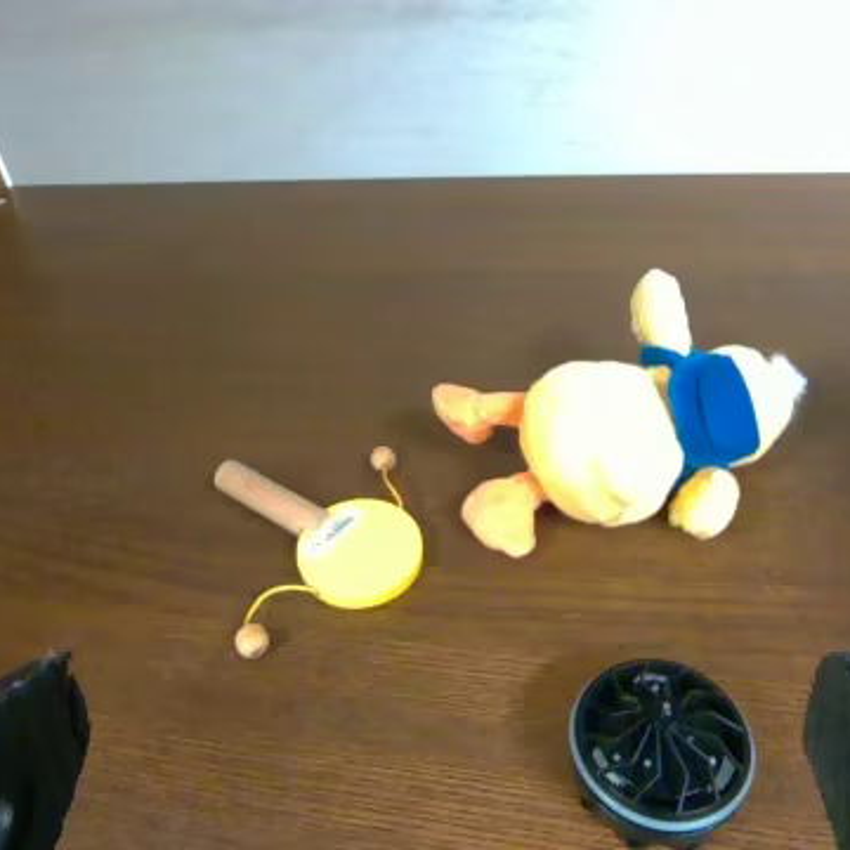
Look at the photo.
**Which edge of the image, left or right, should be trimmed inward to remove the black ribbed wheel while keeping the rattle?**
Right.

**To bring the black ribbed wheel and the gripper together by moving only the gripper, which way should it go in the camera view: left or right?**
Right.

